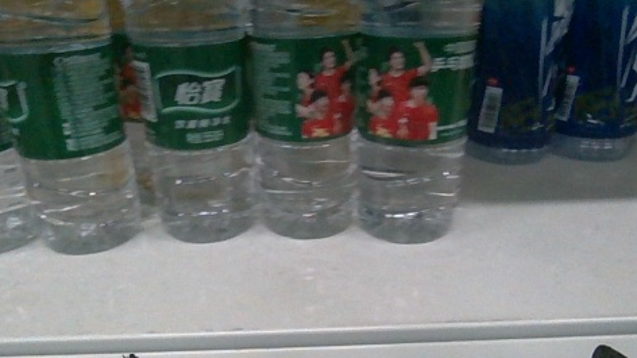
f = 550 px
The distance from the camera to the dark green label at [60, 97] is 27.1 centimetres.
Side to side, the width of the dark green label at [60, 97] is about 5.6 centimetres.
